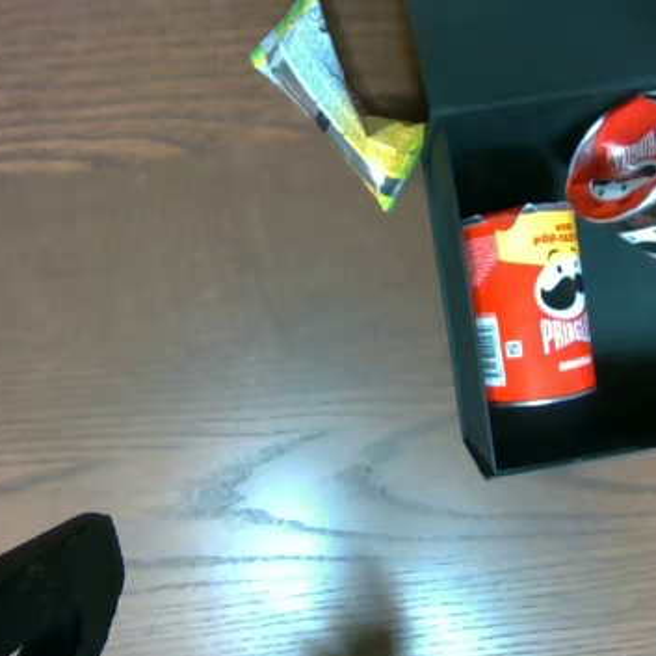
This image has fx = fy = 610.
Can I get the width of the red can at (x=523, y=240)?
I'd put it at 57 mm.
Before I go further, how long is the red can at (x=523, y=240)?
I'd put the red can at (x=523, y=240) at 101 mm.
